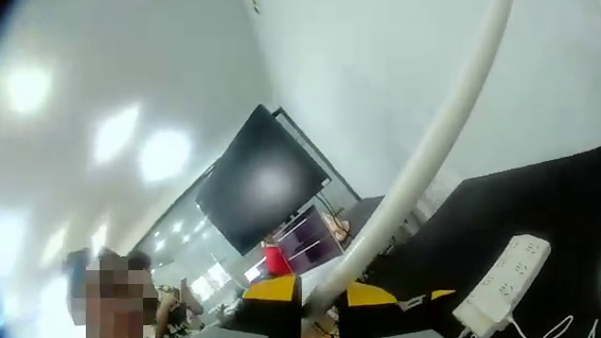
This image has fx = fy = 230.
width of the dark monitor?
(A) 367 millimetres
(B) 181 millimetres
(C) 1506 millimetres
(D) 743 millimetres
A
